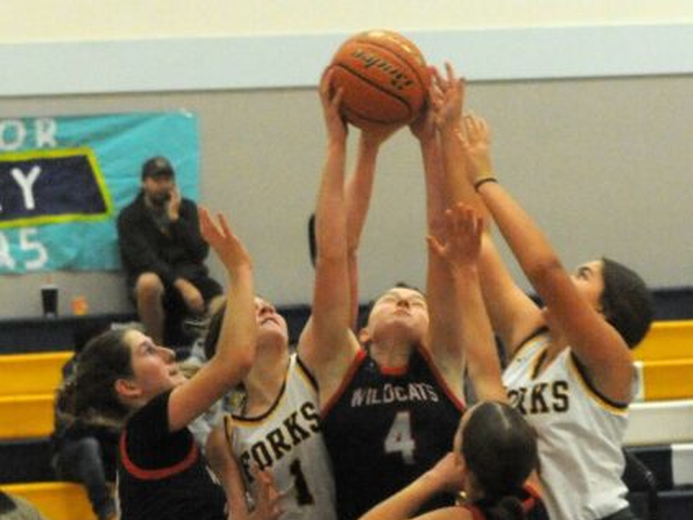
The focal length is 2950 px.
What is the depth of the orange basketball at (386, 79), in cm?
788.8
